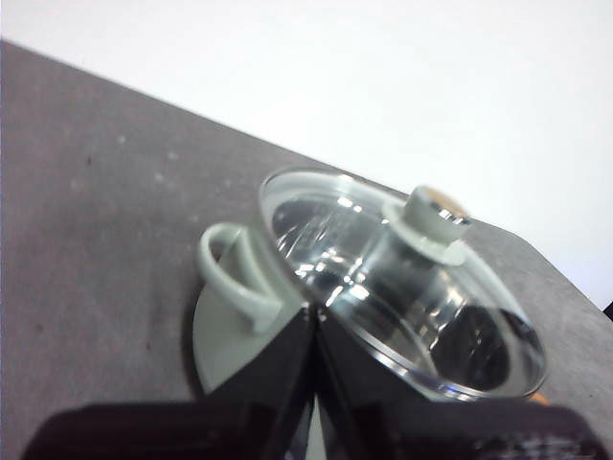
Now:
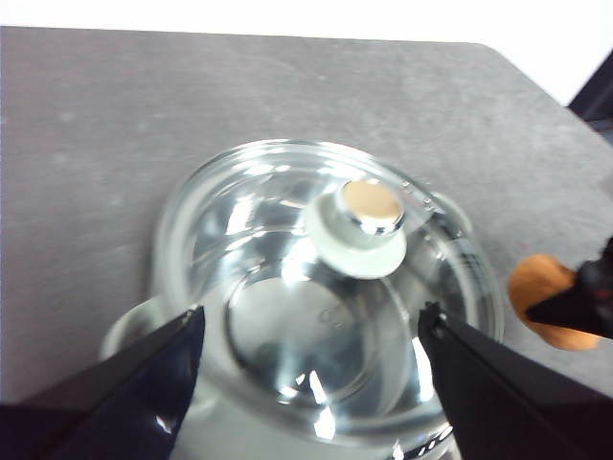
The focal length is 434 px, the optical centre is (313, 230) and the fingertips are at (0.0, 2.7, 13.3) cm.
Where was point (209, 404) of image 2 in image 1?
[278, 305]
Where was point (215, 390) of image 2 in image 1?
[290, 292]
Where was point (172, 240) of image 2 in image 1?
[269, 198]
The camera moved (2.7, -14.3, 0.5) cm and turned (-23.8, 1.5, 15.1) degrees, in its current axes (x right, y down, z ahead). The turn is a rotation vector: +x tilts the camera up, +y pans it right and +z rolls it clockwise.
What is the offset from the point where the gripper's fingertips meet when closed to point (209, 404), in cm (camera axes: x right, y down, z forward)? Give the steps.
Match in image 1: (278, 305)
Lens distortion: small
With the camera's turn undone = (278, 305) rotated by (23.8, -1.5, -15.1) degrees = (263, 132)
Disparity in y = 132 − 404 = -272 px
Pixels from centre = 132 − 230 = -98 px
Depth = (focal length × move down − pixels from centre × move ahead) ÷ disparity = (434 × (-14.3) − (-98) × 0.5) ÷ (-272) = (-6206.2 − (-49)) ÷ (-272) = -6157.2 ÷ (-272) = 22.6 cm
Right of the camera = (x − centre x) × depth ÷ focal length = (209 − 313) × 22.6 ÷ 434 = -5.4 cm
Down from the camera = (y − centre y) × depth ÷ focal length = (404 − 230) × 22.6 ÷ 434 = 9.1 cm
Offset = (right, down, depth) − fingertips = (-5.4, 9.1, 22.6) − (0.0, 2.7, 13.3) = (-5.4, 6.4, 9.3) cm
Would closing now pinch that exact spot? no
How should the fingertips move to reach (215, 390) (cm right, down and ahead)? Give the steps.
Match in image 1: (290, 292)
Lens distortion: small
With the camera's turn undone = (290, 292) rotated by (23.8, -1.5, -15.1) degrees = (271, 116)
Disparity in y = 116 − 390 = -274 px
Pixels from centre = 116 − 230 = -114 px
Depth = (focal length × move down − pixels from centre × move ahead) ÷ disparity = (434 × (-14.3) − (-114) × 0.5) ÷ (-274) = (-6206.2 − (-57)) ÷ (-274) = -6149.2 ÷ (-274) = 22.4 cm
Right of the camera = (x − centre x) × depth ÷ focal length = (215 − 313) × 22.4 ÷ 434 = -5.1 cm
Down from the camera = (y − centre y) × depth ÷ focal length = (390 − 230) × 22.4 ÷ 434 = 8.3 cm
Offset = (right, down, depth) − fingertips = (-5.1, 8.3, 22.4) − (0.0, 2.7, 13.3) = (-5.1, 5.6, 9.1) cm
Would closing now pinch that exact spot? no
